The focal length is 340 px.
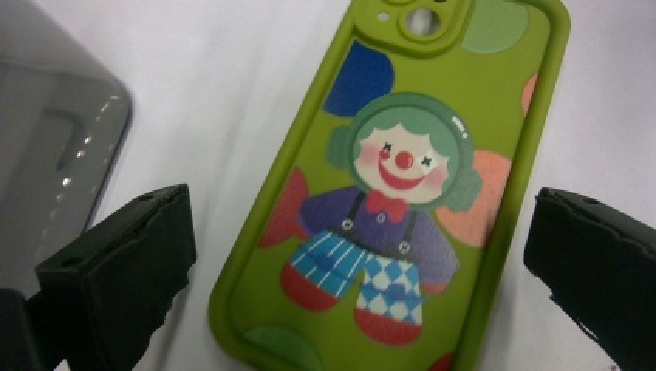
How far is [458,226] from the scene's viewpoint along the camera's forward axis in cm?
9.9

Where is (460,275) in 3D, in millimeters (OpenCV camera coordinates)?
(38, 26, 96)

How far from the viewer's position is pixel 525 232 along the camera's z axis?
4.25 inches

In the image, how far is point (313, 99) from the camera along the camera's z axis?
114mm

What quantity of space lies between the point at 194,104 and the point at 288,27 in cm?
5.0

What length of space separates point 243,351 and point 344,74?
0.093 m

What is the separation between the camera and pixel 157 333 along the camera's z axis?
0.108m

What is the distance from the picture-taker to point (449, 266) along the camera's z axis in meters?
0.097

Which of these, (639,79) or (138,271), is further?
(639,79)

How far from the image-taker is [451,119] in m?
0.109

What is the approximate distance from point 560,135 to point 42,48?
0.210 metres

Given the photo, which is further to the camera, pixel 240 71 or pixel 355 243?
pixel 240 71

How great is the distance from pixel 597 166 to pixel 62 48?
0.213 m

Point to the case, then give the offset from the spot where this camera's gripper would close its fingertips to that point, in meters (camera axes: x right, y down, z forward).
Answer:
(395,192), offset (0.011, -0.005, -0.010)

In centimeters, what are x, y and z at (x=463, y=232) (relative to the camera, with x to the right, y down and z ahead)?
(4.0, 1.4, 9.9)

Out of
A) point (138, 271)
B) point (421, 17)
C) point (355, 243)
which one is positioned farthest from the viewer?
point (421, 17)

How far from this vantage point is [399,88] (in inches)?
4.47

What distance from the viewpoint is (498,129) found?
107 mm
